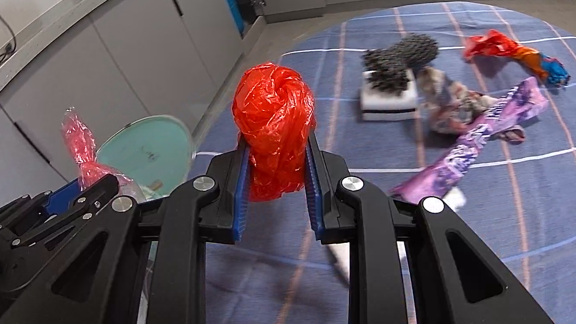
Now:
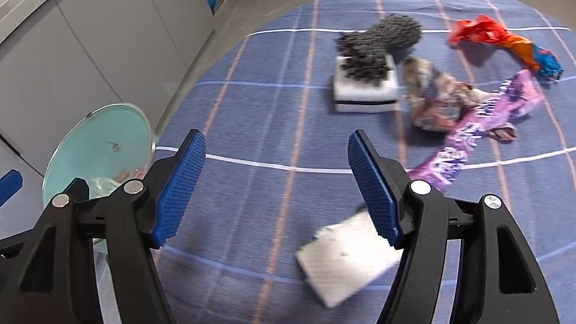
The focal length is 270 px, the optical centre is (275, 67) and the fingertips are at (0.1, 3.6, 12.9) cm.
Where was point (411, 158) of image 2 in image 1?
[429, 158]
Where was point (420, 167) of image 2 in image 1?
[435, 164]
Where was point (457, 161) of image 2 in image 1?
[469, 156]
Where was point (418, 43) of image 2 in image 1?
[435, 58]
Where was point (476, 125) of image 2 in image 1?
[485, 126]
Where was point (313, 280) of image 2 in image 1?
[342, 265]
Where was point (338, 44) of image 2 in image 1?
[364, 60]
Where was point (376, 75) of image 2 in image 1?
[398, 86]
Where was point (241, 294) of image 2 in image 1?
[274, 279]
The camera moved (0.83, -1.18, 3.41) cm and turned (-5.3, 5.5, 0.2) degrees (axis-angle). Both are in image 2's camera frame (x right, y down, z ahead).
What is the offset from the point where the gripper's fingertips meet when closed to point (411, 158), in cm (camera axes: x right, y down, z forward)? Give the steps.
In image 1: (429, 158)
Lens distortion: too large to triangulate
Estimated depth ≈ 19.3 cm
Right of the camera ≈ 11.1 cm
Down from the camera ≈ 7.4 cm
From the fingertips = (right, down, depth) - fingertips = (11.1, 7.4, 19.3) - (0.1, 3.6, 12.9) = (11.0, 3.8, 6.4) cm
Between the fingers? no
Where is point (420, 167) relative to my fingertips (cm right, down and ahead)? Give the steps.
In image 1: (435, 164)
Lens distortion: noticeable, but triangulation still works here
With the camera's turn undone = (435, 164) rotated by (5.3, -5.5, -0.2) degrees = (398, 132)
Shift in y = 132 - 167 = -35 px
Pixels from centre = 132 - 67 = 65 px
Depth = (focal length * move down - pixels from centre * move ahead) / shift = (270 * (-1.18) - 65 * 3.41) / (-35) = (-318.6 - 221.65) / (-35) = -540.25 / (-35) = 15.4 cm
Right of the camera ≈ 9.7 cm
Down from the camera ≈ 6.8 cm
From the fingertips = (right, down, depth) - fingertips = (9.7, 6.8, 15.4) - (0.1, 3.6, 12.9) = (9.6, 3.2, 2.5) cm
Between the fingers? no
